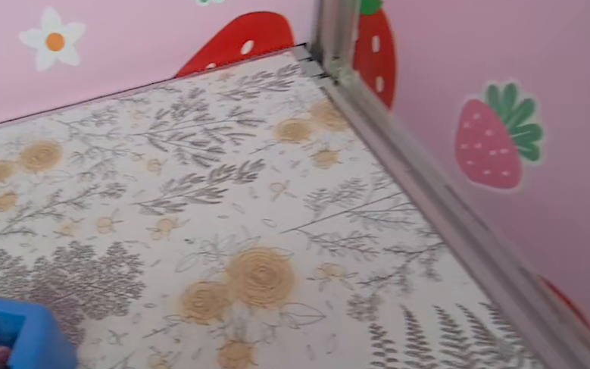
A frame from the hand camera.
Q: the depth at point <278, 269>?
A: around 35.7cm
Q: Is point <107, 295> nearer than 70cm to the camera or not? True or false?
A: true
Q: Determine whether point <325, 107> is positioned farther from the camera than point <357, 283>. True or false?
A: true
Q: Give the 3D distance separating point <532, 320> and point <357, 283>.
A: around 9.1cm
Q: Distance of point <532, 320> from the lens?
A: around 35.7cm
